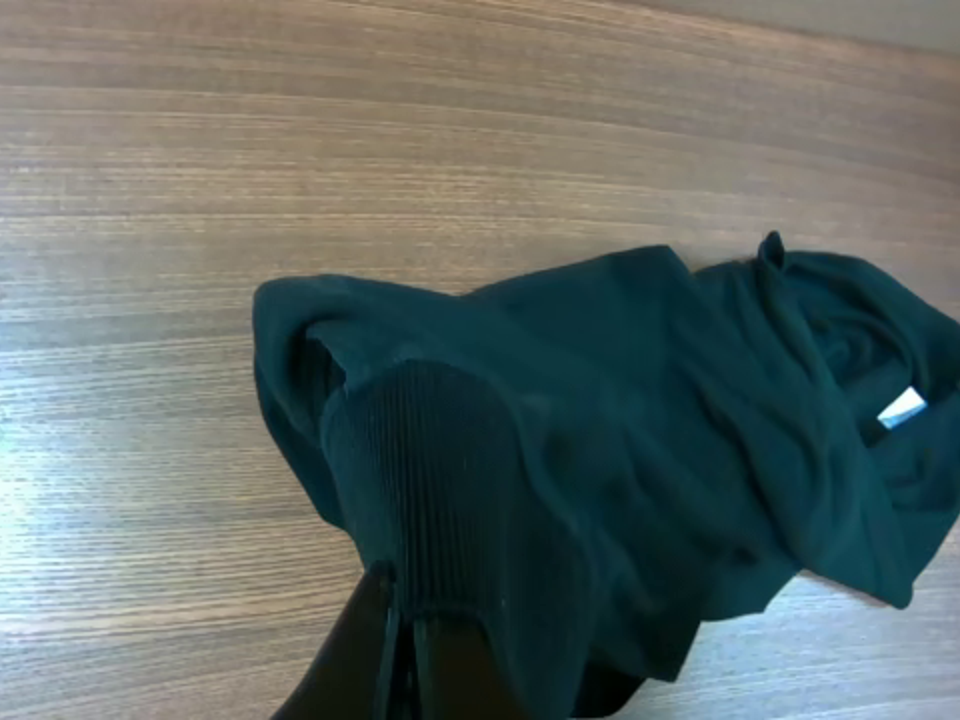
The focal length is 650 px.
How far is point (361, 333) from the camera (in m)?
0.301
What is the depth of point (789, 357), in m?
0.394
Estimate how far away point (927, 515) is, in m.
0.402
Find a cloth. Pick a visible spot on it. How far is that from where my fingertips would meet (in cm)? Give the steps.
Where the fingertips would meet: at (406, 590), depth ≈ 9.5 cm
Cloth: at (587, 439), depth ≈ 34.6 cm
Forward = object depth − fingertip depth = 34.6 − 9.5 = 25.1 cm
Right of the fingertips ≈ 9.3 cm
Down from the fingertips ≈ 0.8 cm
Total distance = √(forward² + right² + down²) = √(25.1² + 9.3² + 0.8²) = 26.8 cm
